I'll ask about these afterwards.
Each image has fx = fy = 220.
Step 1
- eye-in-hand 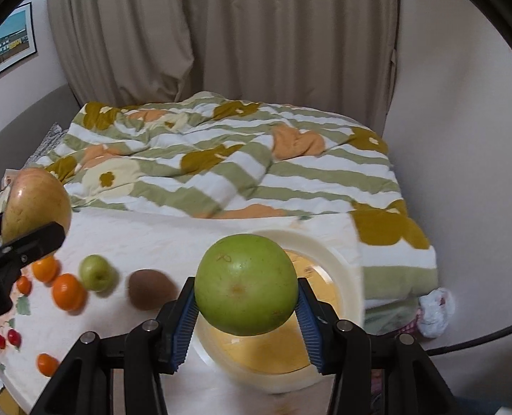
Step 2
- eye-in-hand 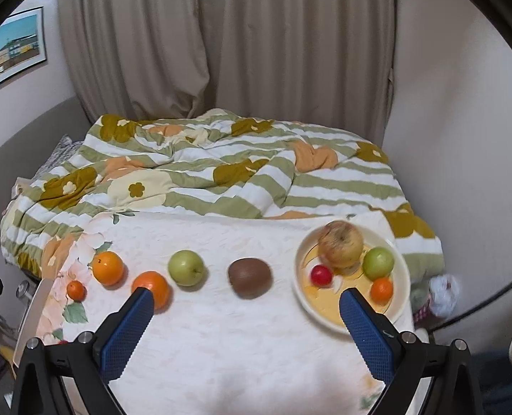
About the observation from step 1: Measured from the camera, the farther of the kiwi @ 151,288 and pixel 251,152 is pixel 251,152.
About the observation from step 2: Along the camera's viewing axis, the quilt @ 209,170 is eighty-one centimetres out.
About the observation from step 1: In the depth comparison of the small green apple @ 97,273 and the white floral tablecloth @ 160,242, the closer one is the small green apple.
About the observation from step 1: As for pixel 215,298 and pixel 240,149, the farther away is pixel 240,149.
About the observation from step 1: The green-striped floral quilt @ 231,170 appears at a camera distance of sixty-two centimetres.
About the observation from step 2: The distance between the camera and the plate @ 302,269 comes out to thirty-three centimetres.
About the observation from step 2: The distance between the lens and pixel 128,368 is twenty centimetres.
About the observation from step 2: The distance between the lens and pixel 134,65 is one hundred one centimetres.
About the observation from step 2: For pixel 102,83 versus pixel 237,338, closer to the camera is pixel 237,338.
